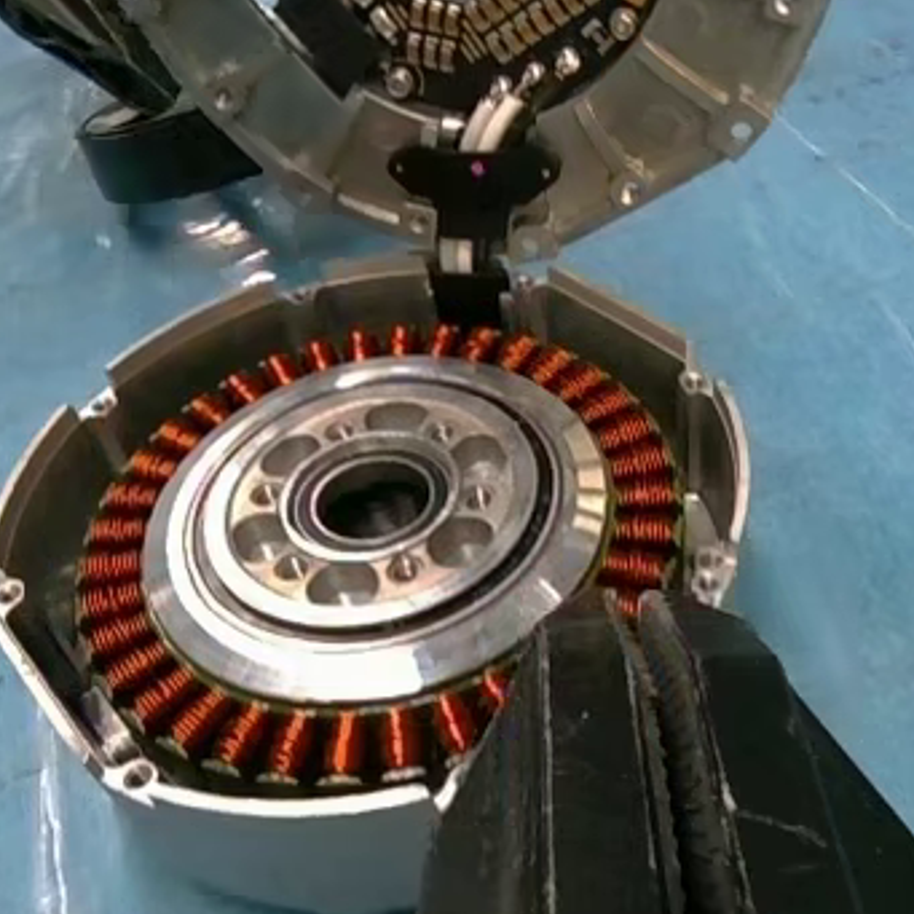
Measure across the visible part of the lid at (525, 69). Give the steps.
Physical size ≈ 8.3 cm
Opposite edges: (172, 69), (797, 69)
Apparent size = 797 - 172 = 625 px
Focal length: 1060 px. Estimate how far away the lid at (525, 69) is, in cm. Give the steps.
Distance = focal length · physical size / apparent size = 1060 · 8.3 / 625 = 14.1 cm
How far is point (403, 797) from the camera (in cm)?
10.1
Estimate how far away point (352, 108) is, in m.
0.146
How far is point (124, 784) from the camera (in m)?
0.108
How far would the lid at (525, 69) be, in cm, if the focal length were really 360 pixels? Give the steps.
Distance = focal length · physical size / apparent size = 360 · 8.3 / 625 = 4.8 cm
